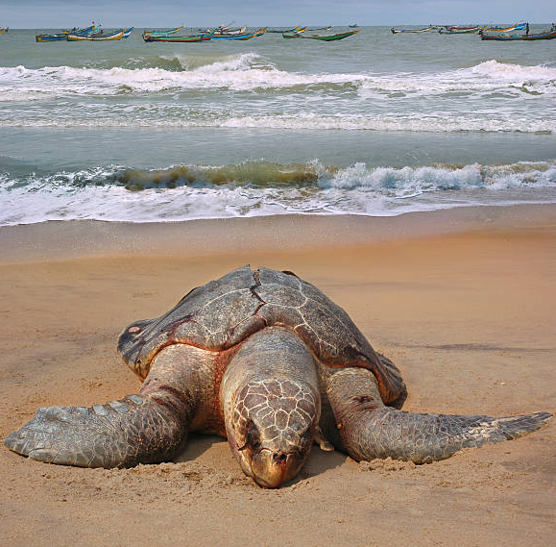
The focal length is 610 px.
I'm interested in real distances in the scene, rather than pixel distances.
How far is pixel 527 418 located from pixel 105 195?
865 cm

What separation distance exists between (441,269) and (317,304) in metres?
3.69

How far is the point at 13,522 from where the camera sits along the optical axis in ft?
7.62

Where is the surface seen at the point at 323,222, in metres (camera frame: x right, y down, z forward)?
(0.69, -0.78, 9.34)

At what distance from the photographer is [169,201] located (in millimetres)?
10386

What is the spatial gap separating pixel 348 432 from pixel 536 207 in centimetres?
790

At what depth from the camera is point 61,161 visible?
12760 millimetres

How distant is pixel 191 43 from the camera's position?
4811 centimetres

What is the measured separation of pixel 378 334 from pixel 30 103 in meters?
20.5

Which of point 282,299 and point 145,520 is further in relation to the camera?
point 282,299

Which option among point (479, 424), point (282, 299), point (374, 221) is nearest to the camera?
point (479, 424)

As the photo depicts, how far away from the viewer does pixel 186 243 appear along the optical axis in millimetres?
8269

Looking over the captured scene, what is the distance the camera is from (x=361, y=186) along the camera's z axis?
1141 cm

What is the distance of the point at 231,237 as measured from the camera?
28.2 ft

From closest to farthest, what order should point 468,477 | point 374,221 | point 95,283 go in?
1. point 468,477
2. point 95,283
3. point 374,221

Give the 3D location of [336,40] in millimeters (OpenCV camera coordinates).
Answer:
(5565, -22087, 58387)

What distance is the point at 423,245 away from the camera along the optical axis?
8341 millimetres

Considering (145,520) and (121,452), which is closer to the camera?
(145,520)

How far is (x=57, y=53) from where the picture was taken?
3833cm

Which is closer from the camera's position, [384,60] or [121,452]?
[121,452]

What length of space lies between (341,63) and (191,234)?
2869 centimetres

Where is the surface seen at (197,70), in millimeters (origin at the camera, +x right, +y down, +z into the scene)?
(-4427, -11116, 33654)

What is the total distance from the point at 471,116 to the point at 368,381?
16.7 meters
